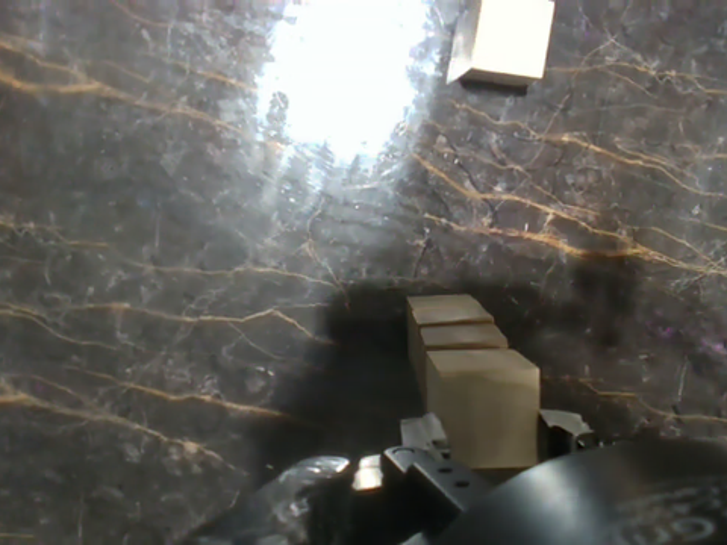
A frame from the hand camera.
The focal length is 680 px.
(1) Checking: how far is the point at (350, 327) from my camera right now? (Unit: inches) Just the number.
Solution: 12.6
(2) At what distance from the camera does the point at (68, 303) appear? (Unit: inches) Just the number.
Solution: 12.4
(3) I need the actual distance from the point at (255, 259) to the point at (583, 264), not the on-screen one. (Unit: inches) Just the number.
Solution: 6.0
